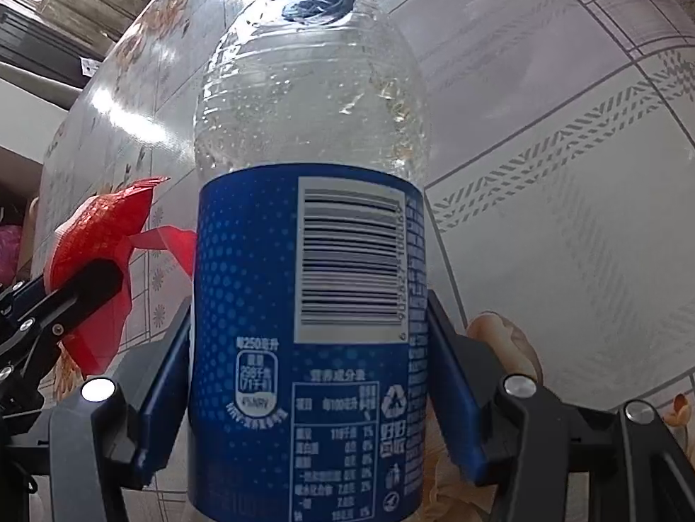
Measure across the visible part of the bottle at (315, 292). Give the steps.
Real span: about 5.3 cm
Endpoints: (194, 292), (425, 292)
Apparent span = 425 - 194 = 231 px
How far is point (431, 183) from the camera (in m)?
0.16
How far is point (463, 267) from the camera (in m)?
0.14
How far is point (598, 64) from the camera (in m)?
0.13
